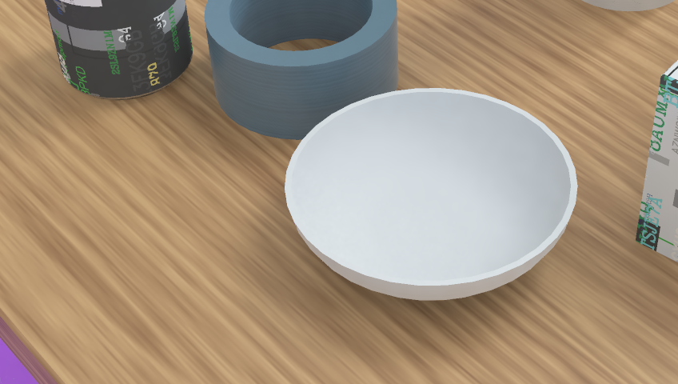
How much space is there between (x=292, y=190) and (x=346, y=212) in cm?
3.9

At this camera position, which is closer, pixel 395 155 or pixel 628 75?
pixel 395 155

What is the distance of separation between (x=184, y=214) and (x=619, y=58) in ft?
0.84

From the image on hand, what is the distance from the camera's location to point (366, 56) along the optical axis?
65.4 centimetres

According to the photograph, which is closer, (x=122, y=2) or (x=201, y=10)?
(x=122, y=2)

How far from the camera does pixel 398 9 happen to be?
0.76 meters

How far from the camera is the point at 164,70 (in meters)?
0.70

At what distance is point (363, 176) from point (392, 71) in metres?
0.07

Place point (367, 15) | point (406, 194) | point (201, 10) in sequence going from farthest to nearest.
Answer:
point (201, 10), point (367, 15), point (406, 194)

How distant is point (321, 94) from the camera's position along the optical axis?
0.66 m

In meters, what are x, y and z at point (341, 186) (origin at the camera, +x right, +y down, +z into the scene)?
(0.001, -0.003, 0.630)

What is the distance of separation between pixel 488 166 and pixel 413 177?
3.7 centimetres

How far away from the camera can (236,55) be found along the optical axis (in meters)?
0.65

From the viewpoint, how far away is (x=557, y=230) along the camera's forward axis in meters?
0.57

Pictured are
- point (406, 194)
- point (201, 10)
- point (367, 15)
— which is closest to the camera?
point (406, 194)

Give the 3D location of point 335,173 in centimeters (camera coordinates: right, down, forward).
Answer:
(-0.2, -0.9, 63.1)

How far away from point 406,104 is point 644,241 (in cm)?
13.4

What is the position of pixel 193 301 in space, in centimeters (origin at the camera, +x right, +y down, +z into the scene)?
(-6.7, 5.0, 59.4)

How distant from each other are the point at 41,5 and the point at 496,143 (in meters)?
0.31

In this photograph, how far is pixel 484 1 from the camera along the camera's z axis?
758mm

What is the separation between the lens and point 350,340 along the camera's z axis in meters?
0.57

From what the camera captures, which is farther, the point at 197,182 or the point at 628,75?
the point at 628,75

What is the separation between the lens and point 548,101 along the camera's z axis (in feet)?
2.26
